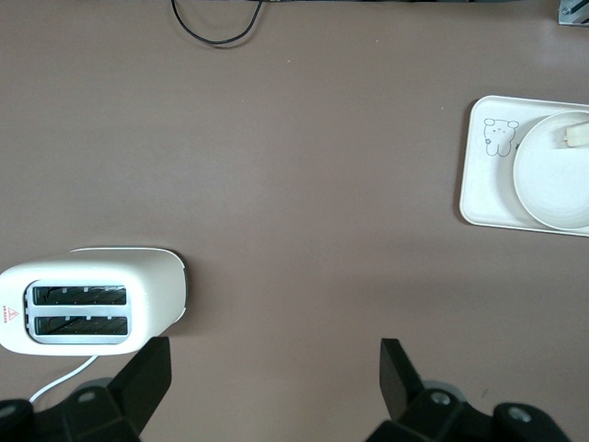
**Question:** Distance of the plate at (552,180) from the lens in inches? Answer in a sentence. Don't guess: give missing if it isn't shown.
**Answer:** The camera is 24.2 inches from the plate at (552,180).

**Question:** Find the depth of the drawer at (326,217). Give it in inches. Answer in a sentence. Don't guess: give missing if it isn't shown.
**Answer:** missing

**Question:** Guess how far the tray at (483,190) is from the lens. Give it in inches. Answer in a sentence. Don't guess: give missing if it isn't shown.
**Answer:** The tray at (483,190) sits about 24.3 inches away.

